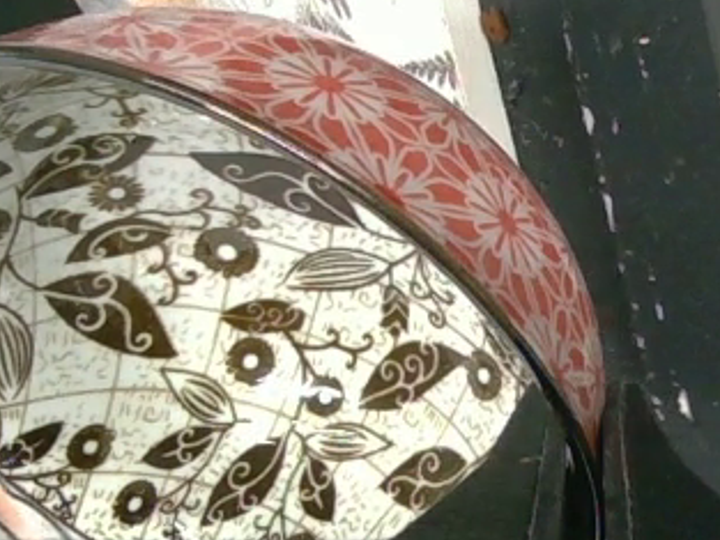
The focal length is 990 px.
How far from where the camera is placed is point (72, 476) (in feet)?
0.625

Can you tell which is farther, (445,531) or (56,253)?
(56,253)

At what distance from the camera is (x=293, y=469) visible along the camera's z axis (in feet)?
0.639

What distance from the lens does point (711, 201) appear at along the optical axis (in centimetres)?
23.6

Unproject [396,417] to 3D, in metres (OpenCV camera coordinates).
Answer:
(0.007, 0.028, 0.189)

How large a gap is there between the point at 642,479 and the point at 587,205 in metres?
0.174

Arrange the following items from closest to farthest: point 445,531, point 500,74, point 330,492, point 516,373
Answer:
point 445,531, point 516,373, point 330,492, point 500,74

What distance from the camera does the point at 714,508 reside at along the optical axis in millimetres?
88

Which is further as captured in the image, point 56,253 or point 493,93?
point 493,93

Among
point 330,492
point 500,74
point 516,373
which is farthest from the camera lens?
point 500,74

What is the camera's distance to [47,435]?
7.44 inches

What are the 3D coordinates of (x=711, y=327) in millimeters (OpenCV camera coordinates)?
(92, 15, 249)

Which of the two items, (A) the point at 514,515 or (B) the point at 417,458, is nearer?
(A) the point at 514,515

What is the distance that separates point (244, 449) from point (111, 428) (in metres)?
0.023

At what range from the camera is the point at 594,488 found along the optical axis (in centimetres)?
9.6

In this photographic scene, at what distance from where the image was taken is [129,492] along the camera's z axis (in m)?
0.193

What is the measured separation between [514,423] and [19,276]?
0.310ft

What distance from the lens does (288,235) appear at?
0.186m

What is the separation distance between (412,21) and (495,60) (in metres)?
0.027

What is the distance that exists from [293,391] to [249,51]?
8.9 centimetres

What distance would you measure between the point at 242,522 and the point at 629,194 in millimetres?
126

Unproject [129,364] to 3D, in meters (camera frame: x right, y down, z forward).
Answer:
(-0.039, 0.017, 0.192)

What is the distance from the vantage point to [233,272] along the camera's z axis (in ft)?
0.624
